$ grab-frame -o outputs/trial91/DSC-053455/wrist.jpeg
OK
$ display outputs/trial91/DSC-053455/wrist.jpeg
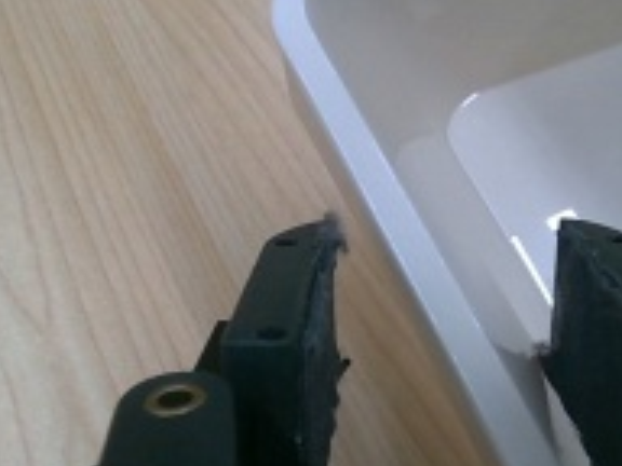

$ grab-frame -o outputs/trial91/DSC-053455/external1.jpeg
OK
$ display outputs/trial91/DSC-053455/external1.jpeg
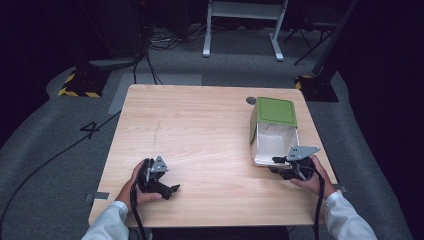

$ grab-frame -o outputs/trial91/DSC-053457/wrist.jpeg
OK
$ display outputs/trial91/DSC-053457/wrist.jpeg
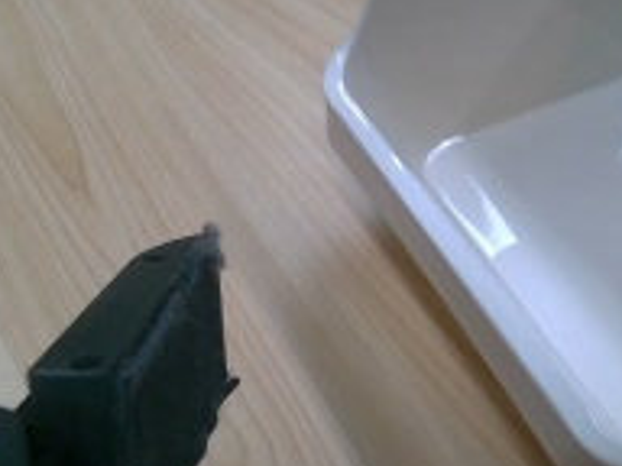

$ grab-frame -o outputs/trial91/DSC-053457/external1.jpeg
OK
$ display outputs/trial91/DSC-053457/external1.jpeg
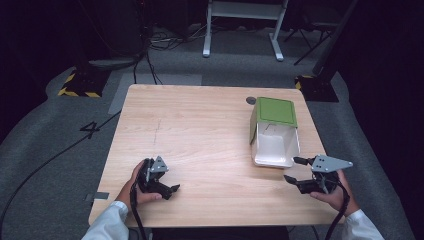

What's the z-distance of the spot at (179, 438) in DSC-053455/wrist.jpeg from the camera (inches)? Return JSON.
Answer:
{"answer_in": 2.5}
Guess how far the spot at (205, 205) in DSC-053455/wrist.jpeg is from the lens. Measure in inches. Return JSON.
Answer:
{"answer_in": 6.4}
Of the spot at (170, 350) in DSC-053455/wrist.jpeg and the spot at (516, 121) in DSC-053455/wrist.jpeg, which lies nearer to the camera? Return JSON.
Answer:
{"answer": "spot at (170, 350) in DSC-053455/wrist.jpeg"}
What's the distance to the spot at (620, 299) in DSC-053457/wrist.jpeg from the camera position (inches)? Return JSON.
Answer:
{"answer_in": 8.5}
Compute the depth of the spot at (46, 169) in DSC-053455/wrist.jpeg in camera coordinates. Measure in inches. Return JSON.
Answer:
{"answer_in": 6.6}
